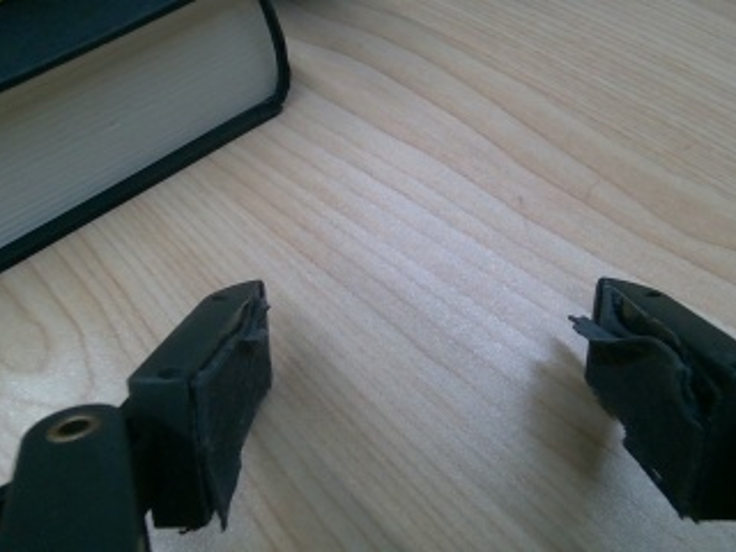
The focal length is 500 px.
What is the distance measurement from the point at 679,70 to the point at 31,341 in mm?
192

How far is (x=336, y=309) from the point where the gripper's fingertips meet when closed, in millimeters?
20

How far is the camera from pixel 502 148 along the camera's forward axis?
137 millimetres

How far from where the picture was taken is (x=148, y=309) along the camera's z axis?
115mm

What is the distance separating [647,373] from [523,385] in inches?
1.38

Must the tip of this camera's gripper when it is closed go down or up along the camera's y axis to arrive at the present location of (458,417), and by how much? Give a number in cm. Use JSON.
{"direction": "down", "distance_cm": 2.2}

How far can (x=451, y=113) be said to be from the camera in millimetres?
144

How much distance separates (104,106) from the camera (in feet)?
0.377

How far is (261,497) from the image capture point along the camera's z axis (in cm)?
9.5

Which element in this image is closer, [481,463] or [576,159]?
[481,463]

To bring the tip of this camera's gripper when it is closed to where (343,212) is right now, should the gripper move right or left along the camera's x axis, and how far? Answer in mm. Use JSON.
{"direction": "left", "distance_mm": 19}

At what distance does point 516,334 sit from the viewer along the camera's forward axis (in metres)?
0.109

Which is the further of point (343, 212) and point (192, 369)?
point (343, 212)

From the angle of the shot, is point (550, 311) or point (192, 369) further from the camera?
point (550, 311)

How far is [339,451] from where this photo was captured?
98mm

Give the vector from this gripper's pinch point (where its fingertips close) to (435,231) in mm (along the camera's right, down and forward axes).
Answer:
(4, -18, 12)

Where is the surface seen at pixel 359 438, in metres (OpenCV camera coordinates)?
(-0.002, 0.032, 0.100)

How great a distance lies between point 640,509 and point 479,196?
0.078 metres

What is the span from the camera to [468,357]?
0.107m

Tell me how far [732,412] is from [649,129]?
0.346 feet

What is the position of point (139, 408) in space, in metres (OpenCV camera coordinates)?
(-0.028, 0.016, 0.062)

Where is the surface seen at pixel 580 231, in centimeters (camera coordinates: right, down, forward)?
(5.3, -1.1, 12.2)

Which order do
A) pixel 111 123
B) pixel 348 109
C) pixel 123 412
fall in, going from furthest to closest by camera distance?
pixel 348 109, pixel 111 123, pixel 123 412

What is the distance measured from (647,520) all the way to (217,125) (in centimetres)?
13.5

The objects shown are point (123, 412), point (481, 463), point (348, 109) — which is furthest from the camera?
point (348, 109)

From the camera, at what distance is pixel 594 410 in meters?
0.101

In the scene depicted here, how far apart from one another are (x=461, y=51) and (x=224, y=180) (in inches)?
3.36
